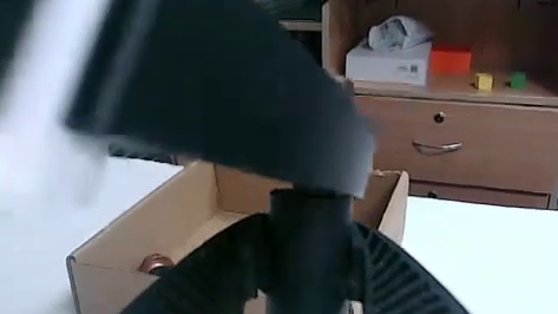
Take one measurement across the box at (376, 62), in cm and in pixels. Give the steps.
Actual size ≈ 18.3 cm
Edge pixels: (346, 62), (427, 64)
Size in pixels = √((427 - 346)² + (64 - 62)²) = 81 px
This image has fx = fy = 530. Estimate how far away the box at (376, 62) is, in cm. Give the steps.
Distance = focal length · actual size / size in pixels = 530 · 18.3 / 81 = 119.7 cm
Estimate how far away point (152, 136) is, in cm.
6.3
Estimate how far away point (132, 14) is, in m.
0.06
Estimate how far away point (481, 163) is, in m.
1.15
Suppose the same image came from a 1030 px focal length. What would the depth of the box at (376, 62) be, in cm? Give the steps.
Distance = focal length · actual size / size in pixels = 1030 · 18.3 / 81 = 232.7 cm
